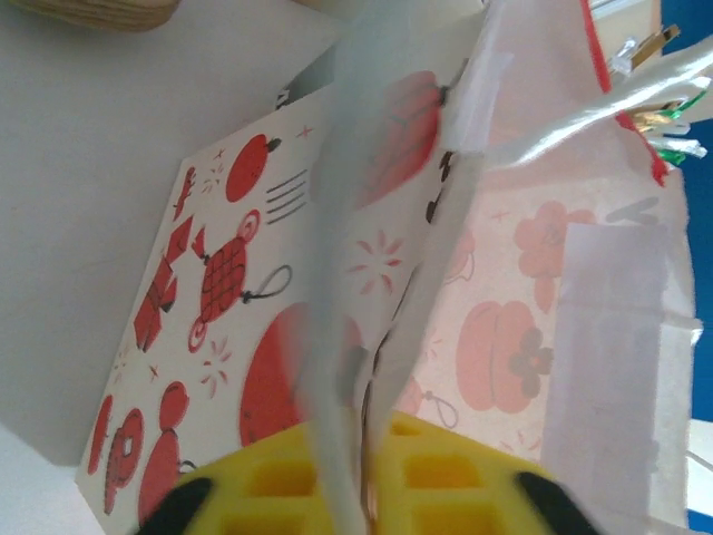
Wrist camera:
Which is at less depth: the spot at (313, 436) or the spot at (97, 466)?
The spot at (313, 436).
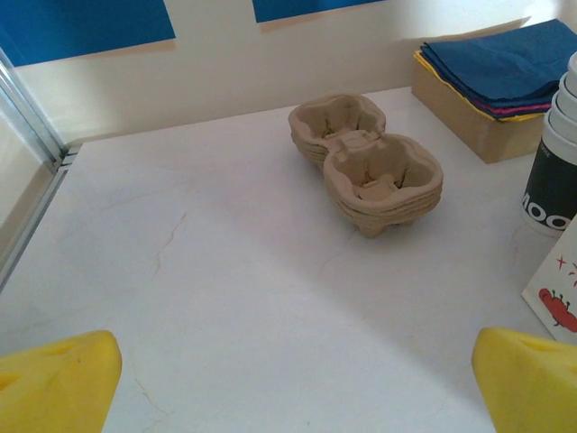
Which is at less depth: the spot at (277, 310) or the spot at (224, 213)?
The spot at (277, 310).
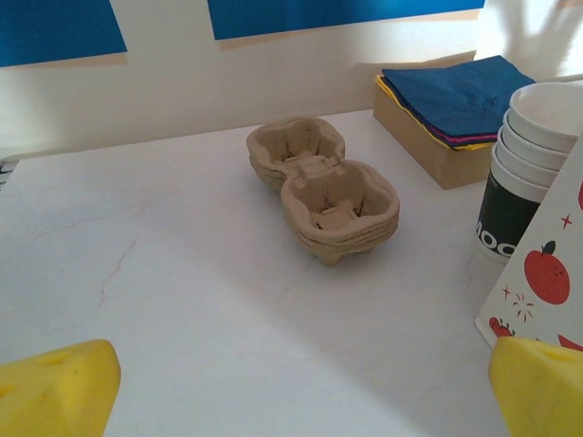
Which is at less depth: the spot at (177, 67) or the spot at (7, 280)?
The spot at (7, 280).
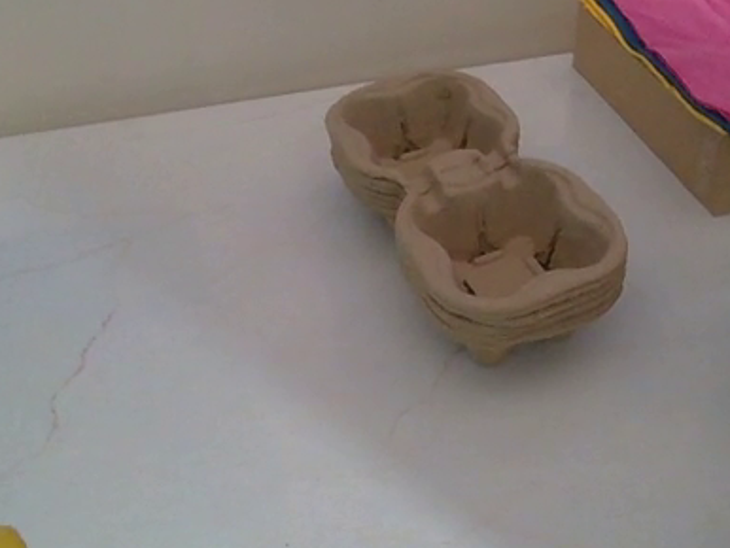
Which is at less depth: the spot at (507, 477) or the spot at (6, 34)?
The spot at (507, 477).
